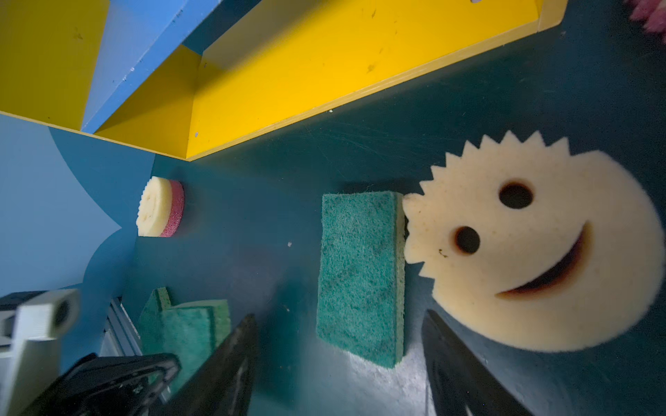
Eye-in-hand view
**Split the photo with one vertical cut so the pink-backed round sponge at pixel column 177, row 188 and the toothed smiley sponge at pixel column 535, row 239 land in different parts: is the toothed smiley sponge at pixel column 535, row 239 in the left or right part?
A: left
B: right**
B

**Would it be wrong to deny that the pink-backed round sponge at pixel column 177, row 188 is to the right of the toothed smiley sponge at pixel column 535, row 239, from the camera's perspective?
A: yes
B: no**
B

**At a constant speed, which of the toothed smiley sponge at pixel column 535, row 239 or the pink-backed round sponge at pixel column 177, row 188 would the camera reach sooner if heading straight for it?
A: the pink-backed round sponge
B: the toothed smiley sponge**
B

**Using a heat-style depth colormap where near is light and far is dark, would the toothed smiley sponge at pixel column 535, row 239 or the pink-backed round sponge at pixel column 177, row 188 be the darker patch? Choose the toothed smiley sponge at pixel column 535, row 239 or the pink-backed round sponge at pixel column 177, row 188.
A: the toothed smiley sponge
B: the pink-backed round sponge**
B

